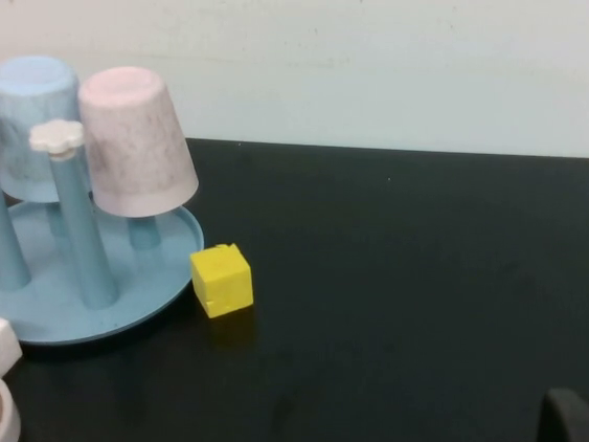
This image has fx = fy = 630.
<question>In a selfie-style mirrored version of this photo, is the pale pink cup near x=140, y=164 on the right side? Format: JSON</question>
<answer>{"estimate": "yes"}</answer>
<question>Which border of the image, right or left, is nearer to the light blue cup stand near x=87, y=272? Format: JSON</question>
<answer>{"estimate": "left"}</answer>
